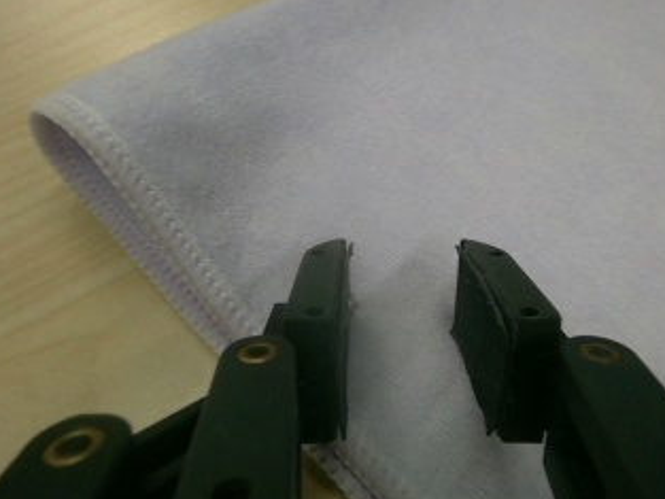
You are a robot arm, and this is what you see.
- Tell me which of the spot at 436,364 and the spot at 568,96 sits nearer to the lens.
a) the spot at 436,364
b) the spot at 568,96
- a
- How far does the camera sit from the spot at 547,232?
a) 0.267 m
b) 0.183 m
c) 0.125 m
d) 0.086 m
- c
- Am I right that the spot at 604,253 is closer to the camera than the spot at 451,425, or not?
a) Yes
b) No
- b
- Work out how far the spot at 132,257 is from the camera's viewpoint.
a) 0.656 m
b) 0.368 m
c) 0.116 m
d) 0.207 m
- c
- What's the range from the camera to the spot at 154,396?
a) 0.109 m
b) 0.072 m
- a
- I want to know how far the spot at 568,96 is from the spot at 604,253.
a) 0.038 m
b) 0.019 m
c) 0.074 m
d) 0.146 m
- c
